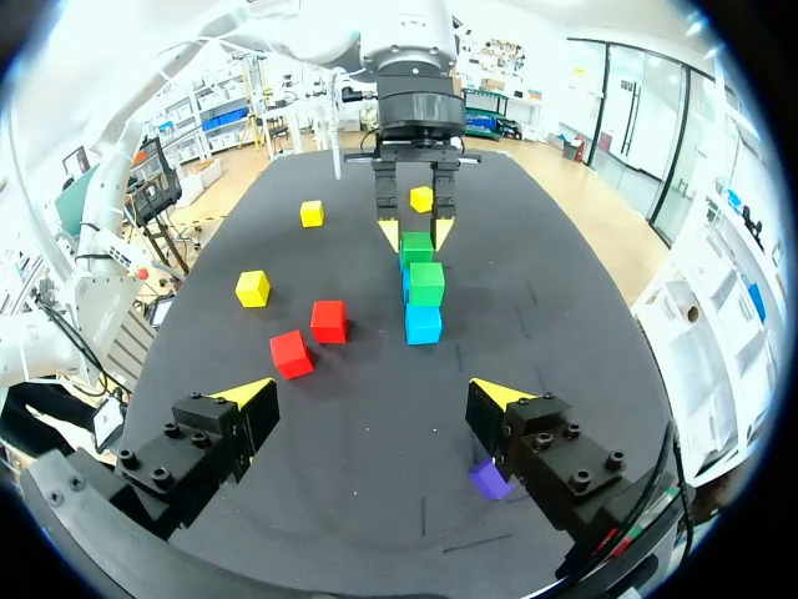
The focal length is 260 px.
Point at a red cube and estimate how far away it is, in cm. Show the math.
Position in the image: (328, 321)
Opposite edges: (328, 301), (328, 342)
Span in pixels = 342 - 301 = 41 px
Physical span ~ 4.0 cm
Depth = focal length * physical span / span in pixels = 260 * 4.0 / 41 = 25.4 cm
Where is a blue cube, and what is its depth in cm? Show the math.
Position in the image: (422, 318)
Opposite edges: (405, 325), (442, 325)
Span in pixels = 442 - 405 = 37 px
Physical span ~ 3.3 cm
Depth = focal length * physical span / span in pixels = 260 * 3.3 / 37 = 23.2 cm
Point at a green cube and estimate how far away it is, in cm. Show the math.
Position in the image: (428, 283)
Opposite edges: (427, 262), (427, 306)
Span in pixels = 306 - 262 = 44 px
Physical span ~ 4.0 cm
Depth = focal length * physical span / span in pixels = 260 * 4.0 / 44 = 23.6 cm
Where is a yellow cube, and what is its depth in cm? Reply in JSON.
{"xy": [253, 287], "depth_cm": 27.1}
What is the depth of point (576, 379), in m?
0.210
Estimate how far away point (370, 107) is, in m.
3.261
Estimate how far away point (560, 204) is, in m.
2.023
